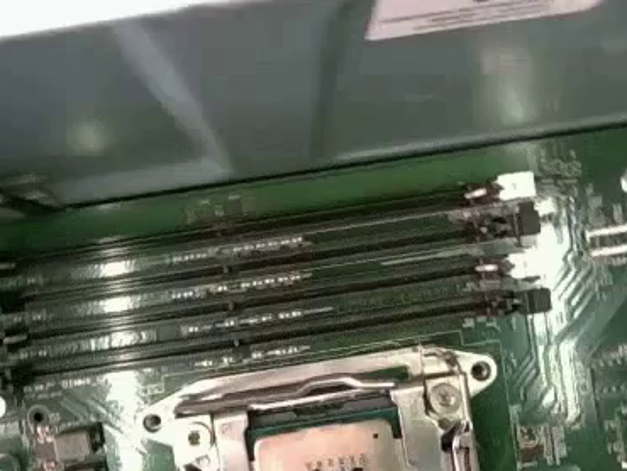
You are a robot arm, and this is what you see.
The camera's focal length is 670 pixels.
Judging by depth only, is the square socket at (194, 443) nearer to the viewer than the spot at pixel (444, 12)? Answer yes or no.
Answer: no
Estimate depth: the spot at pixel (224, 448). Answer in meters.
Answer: 0.182 m
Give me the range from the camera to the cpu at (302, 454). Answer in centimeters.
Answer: 18.2 cm
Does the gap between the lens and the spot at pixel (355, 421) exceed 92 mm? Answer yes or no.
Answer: yes
